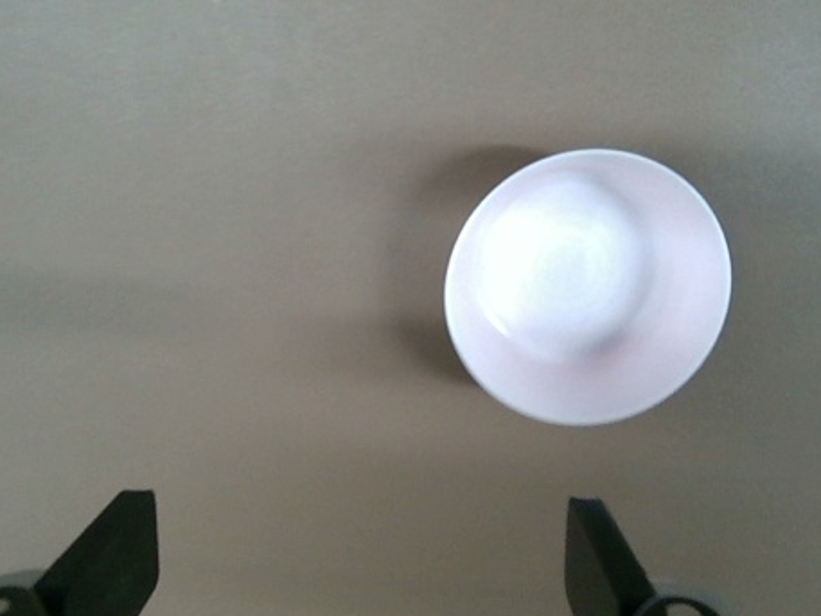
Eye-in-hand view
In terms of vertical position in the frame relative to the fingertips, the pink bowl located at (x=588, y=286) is further up.
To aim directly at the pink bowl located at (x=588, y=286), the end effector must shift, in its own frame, up.
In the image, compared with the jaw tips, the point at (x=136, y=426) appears higher.
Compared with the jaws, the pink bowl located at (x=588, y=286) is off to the right.
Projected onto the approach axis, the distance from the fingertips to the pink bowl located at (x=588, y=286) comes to 17 centimeters.
